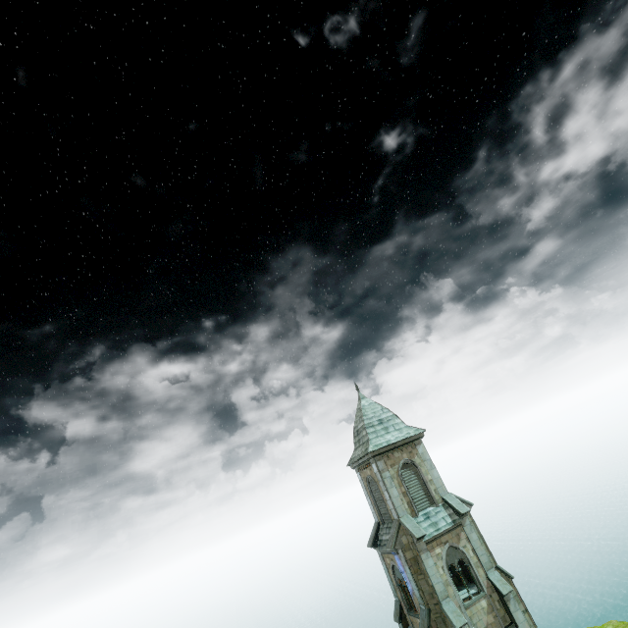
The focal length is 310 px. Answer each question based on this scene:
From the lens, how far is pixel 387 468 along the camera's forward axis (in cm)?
2528

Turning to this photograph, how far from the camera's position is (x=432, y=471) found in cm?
2586

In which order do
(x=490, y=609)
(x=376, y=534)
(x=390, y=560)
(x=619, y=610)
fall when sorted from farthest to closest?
(x=619, y=610)
(x=376, y=534)
(x=390, y=560)
(x=490, y=609)

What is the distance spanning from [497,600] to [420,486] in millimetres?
7784

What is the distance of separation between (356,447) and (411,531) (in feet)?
27.2

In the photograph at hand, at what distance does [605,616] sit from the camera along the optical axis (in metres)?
76.9

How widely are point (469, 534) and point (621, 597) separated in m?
101

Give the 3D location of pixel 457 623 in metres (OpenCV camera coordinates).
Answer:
(8.86, 19.09, 19.36)

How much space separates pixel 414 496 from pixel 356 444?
6.58m

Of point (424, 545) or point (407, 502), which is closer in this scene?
point (424, 545)

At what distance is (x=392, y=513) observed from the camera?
2412cm

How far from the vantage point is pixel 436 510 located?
78.8 feet

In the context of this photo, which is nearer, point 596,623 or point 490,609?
point 490,609

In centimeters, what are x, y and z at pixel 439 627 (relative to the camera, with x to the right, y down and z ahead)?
(807, 2022, 2025)

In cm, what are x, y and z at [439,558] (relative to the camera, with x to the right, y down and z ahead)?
(867, 1697, 2177)

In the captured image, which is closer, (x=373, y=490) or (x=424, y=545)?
(x=424, y=545)

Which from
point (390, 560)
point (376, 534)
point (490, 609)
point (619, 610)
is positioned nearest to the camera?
point (490, 609)

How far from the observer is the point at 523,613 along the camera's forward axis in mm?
21547

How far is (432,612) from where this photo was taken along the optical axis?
20.6 m

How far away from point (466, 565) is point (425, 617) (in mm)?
4296

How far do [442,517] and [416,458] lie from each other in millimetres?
4288

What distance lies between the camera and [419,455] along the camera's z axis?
26.4 m

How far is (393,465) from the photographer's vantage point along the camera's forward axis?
2552 centimetres
